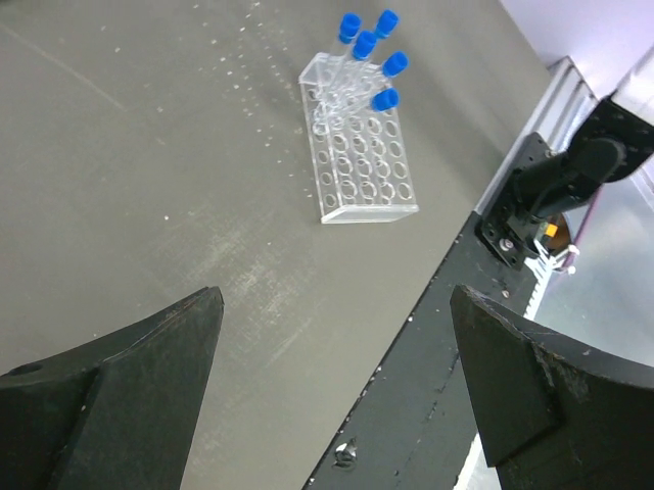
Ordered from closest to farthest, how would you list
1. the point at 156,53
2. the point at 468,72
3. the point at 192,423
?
the point at 192,423, the point at 156,53, the point at 468,72

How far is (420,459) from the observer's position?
0.32 m

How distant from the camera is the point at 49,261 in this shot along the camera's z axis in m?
0.22

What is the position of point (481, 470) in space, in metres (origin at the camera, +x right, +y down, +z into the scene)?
(0.131, 0.197, 0.346)

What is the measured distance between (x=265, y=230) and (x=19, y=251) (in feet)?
0.48

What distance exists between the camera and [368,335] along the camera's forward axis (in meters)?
0.32

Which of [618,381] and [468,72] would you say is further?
[468,72]

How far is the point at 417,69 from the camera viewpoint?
428 millimetres

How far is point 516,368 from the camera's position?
95 millimetres

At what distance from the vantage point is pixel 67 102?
9.74 inches

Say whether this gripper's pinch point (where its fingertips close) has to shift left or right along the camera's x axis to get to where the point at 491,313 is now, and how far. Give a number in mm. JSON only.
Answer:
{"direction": "right", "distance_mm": 44}

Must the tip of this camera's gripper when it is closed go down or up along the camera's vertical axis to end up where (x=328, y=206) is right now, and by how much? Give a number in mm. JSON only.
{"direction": "up", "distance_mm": 50}

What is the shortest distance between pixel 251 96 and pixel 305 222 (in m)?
0.11

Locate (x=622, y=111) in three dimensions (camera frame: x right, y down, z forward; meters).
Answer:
(0.246, -0.113, 0.334)

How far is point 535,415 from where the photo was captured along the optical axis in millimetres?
85

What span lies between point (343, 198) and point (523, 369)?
0.22 metres

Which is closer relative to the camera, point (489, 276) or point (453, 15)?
point (489, 276)

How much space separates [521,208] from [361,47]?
10.79 inches

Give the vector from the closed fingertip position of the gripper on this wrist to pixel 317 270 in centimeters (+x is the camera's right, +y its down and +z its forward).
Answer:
(-1.3, 0.0, 16.2)

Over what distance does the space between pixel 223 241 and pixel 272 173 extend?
6.9 centimetres

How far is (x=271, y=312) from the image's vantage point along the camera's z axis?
0.28m

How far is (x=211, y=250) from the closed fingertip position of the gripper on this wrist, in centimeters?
15.0

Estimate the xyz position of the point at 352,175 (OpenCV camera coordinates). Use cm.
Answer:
(1.5, -5.5, 31.0)

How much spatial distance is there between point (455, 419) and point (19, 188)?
1.175 feet

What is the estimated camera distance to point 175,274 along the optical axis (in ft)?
0.84

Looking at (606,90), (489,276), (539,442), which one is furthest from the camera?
(606,90)
